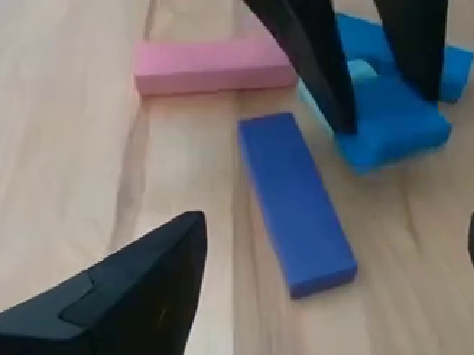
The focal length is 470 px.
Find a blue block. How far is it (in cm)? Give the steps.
Position in the image: (298, 214)
Endpoints: (262, 212), (325, 191)
Apparent size = √((325 − 262)² + (212 − 191)²) = 66 px
Actual size ≈ 2.6 cm
Depth = focal length × actual size / apparent size = 470 × 2.6 / 66 = 18.5 cm
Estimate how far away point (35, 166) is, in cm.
20.0
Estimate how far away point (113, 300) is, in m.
0.07
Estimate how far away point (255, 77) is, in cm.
22.5
